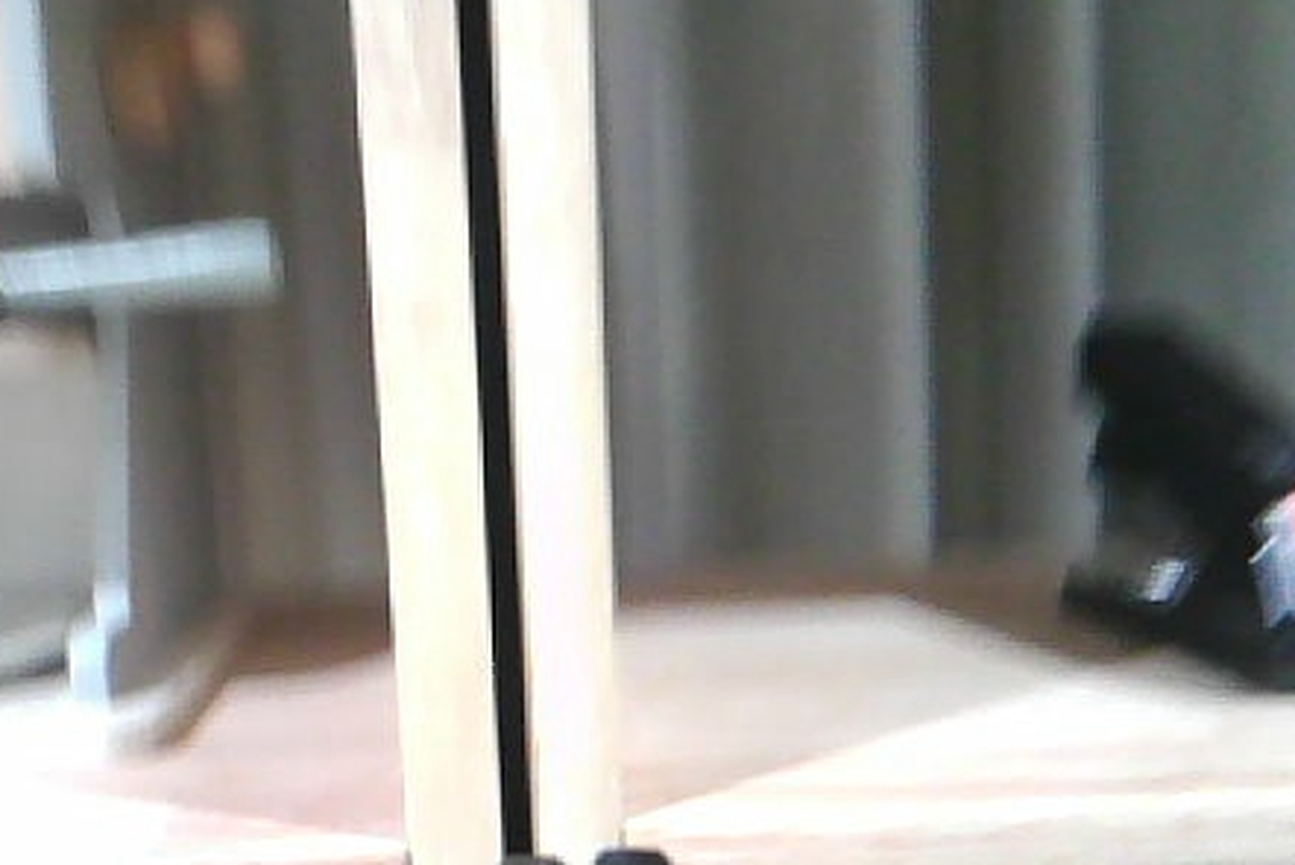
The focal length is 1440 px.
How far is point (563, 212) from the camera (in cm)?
24.4
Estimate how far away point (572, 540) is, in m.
0.259
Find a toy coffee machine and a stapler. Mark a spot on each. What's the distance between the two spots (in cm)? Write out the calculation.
Toy coffee machine: at (10, 98), depth ≈ 35.2 cm
Stapler: at (1252, 549), depth ≈ 35.5 cm
Gap in the image plane ≈ 32.3 cm
Depth gap = 35.5 − 35.2 = 0.3 cm
Straight-line distance = √(gap in the image plane² + depth gap²) = √(32.3² + 0.3²) = 32.3 cm
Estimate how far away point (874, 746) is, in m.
0.322
